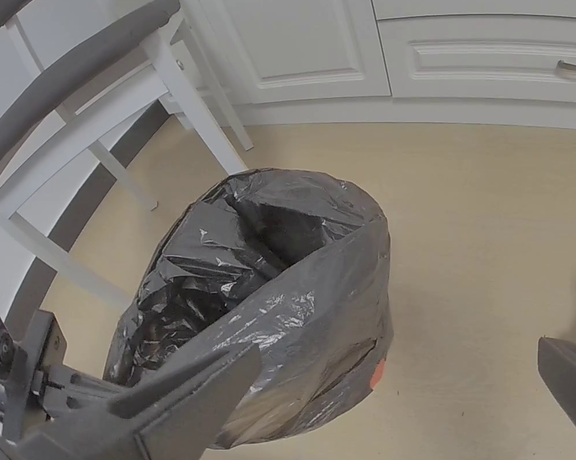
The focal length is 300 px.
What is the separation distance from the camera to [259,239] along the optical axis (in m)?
0.339

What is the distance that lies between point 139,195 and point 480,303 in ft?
2.851

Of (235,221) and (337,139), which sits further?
(337,139)

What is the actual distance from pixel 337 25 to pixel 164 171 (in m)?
0.715

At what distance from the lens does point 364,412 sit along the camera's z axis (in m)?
0.378

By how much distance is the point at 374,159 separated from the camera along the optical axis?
627mm

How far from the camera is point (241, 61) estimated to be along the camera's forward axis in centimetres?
70.5

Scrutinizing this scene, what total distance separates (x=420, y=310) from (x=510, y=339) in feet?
0.455

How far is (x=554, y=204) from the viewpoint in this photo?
0.380m

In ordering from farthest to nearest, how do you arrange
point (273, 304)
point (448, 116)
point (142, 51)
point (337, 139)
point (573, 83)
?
point (337, 139), point (448, 116), point (573, 83), point (142, 51), point (273, 304)

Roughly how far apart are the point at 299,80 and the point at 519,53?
0.494 metres

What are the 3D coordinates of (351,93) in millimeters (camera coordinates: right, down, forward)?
(134, -315, 641)

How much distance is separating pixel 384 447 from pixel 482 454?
5.02 inches

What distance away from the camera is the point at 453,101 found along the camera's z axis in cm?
53.2

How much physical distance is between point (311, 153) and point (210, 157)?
34.7 centimetres

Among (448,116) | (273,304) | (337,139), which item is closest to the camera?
(273,304)

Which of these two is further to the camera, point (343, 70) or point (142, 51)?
point (343, 70)

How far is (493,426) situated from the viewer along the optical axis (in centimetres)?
28.5

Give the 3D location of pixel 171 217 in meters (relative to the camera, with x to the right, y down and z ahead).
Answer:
(-0.314, -0.029, 0.827)

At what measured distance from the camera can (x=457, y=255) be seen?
0.428 metres

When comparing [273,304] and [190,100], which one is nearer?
[273,304]

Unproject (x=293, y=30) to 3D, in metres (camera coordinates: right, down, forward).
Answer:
(-0.013, -0.415, 0.567)

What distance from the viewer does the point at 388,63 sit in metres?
0.530
